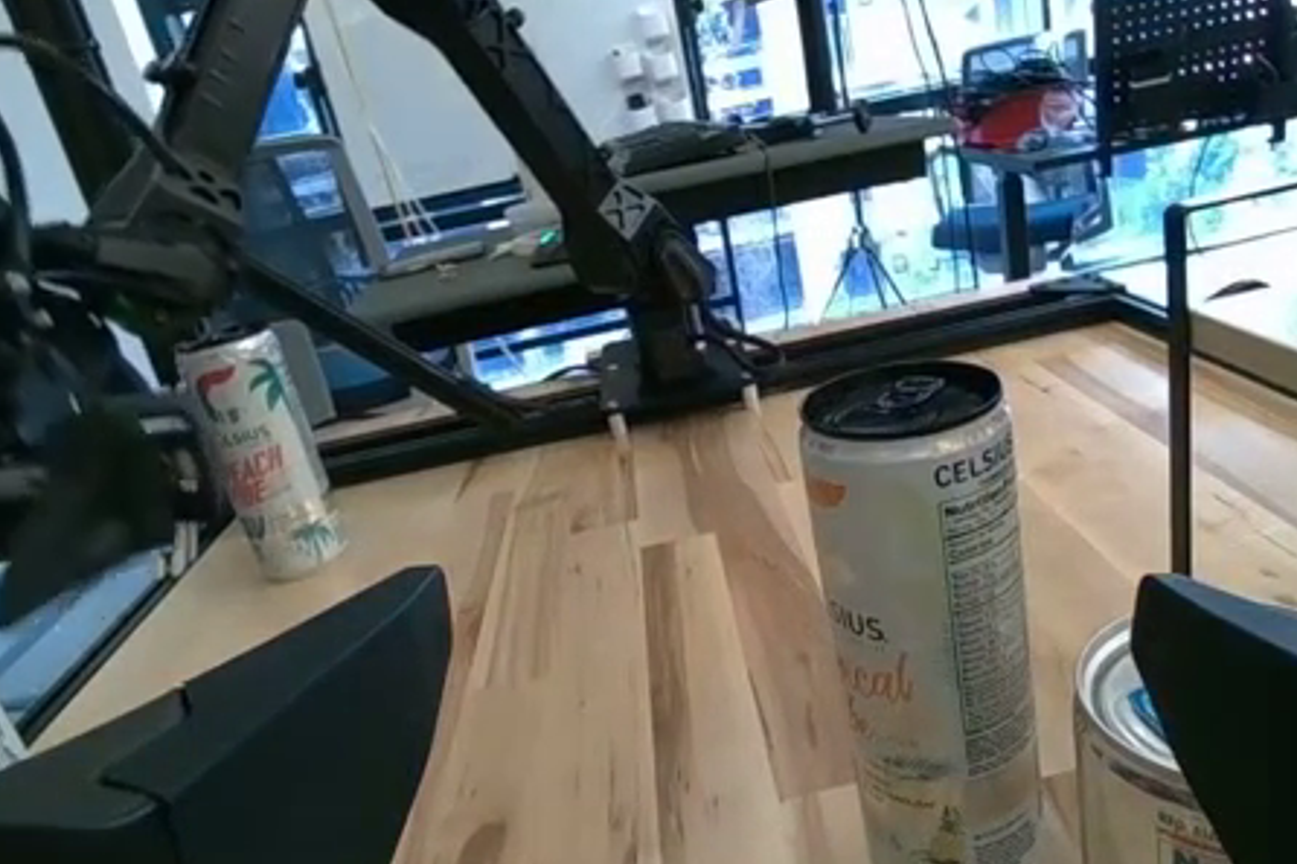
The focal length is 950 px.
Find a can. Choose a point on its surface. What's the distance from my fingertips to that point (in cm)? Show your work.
Where the fingertips would meet: at (819, 605), depth ≈ 10.9 cm
Can: at (905, 426), depth ≈ 23.7 cm
Ahead = object depth − fingertip depth = 23.7 − 10.9 = 12.8 cm
Right of the fingertips ≈ 3.4 cm
Down from the fingertips ≈ -2.3 cm
Total distance = √(ahead² + right² + down²) = √(12.8² + 3.4² + (-2.3)²) = 13.4 cm
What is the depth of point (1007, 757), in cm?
26.3
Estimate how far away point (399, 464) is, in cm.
76.5
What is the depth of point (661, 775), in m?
0.366
